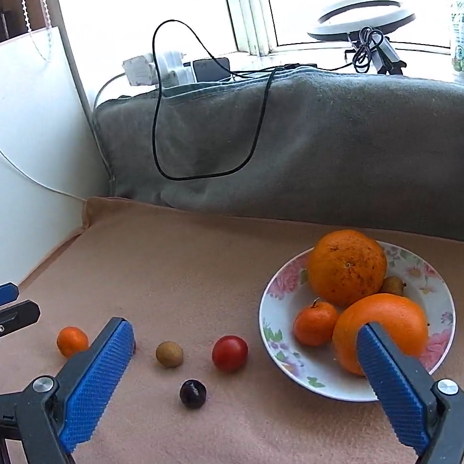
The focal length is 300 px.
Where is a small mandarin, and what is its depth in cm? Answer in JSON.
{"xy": [314, 322], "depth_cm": 23.7}
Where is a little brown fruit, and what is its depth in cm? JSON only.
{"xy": [393, 285], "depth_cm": 25.7}
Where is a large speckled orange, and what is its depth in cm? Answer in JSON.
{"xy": [347, 267], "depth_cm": 25.0}
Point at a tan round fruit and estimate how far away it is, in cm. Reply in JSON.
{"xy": [170, 354], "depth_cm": 26.1}
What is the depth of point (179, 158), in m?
0.409
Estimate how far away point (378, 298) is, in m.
0.208
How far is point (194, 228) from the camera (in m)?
0.442
